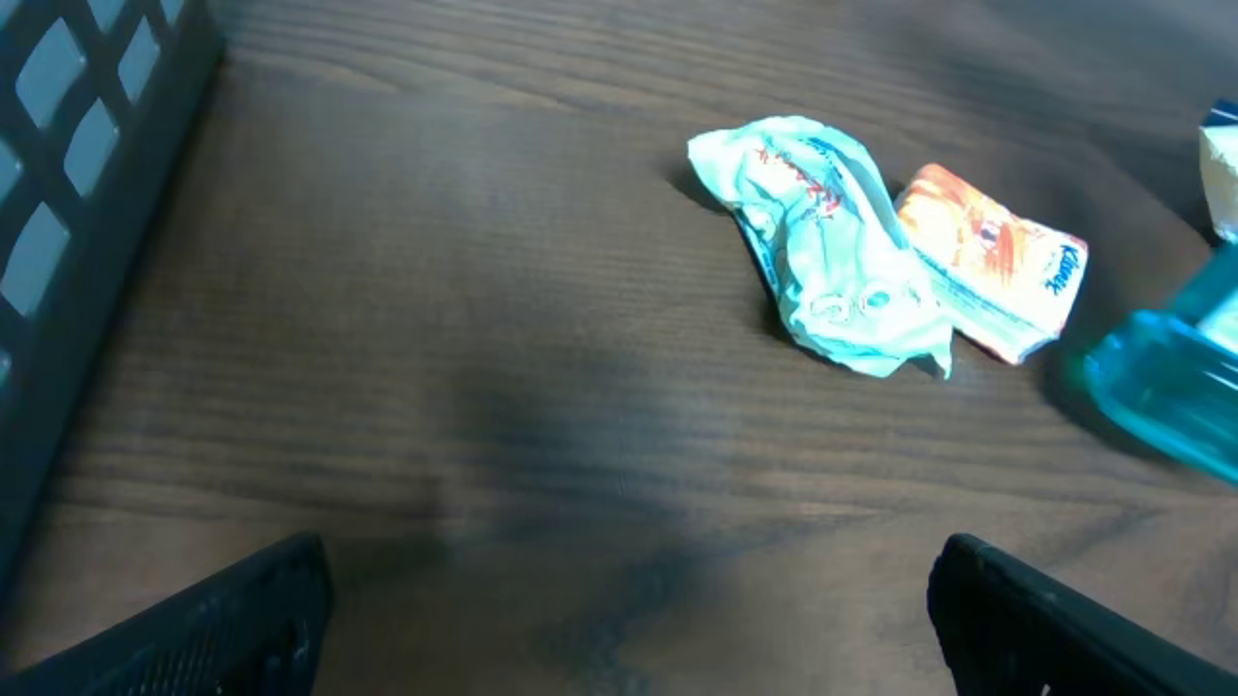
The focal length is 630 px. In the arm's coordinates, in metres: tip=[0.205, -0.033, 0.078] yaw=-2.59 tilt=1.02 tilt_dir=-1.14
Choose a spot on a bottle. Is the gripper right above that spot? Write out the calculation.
Bottle: pixel (1163, 364)
Going straight down, the gripper lands at: (558, 640)
Gap right in the picture: about 0.192 m
Gap up in the picture: about 0.084 m
Picture right, in the arm's axes = (cos(yaw), sin(yaw)) = (cos(-2.59), sin(-2.59)) = (-0.852, -0.524)
Picture up, in the arm's axes = (-sin(yaw), cos(yaw)) = (0.524, -0.852)
Move = gap right * picture right + gap up * picture up = 0.192 * (-0.852, -0.524) + 0.084 * (0.524, -0.852) = (-0.120, -0.172) m
Goal = tip + move = (0.205, -0.033) + (-0.120, -0.172) = (0.085, -0.205) m
Length of the move = sqrt((-0.120)^2 + (-0.172)^2) = 0.210 m
Lined up (within 0.02 m)? 0.210 >= 0.02, so no
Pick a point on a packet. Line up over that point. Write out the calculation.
Packet: pixel (788, 173)
Going straight down, the gripper lands at: (558, 640)
Gap right in the picture: about 0.070 m
Gap up in the picture: about 0.150 m
Picture right, in the arm's axes = (cos(yaw), sin(yaw)) = (cos(-2.59), sin(-2.59)) = (-0.852, -0.524)
Picture up, in the arm's axes = (-sin(yaw), cos(yaw)) = (0.524, -0.852)
Move = gap right * picture right + gap up * picture up = 0.070 * (-0.852, -0.524) + 0.150 * (0.524, -0.852) = (0.019, -0.164) m
Goal = tip + move = (0.205, -0.033) + (0.019, -0.164) = (0.224, -0.197) m
Length of the move = sqrt(0.019^2 + (-0.164)^2) = 0.165 m
Lined up before moving (within 0.02 m)? 0.165 >= 0.02, so no
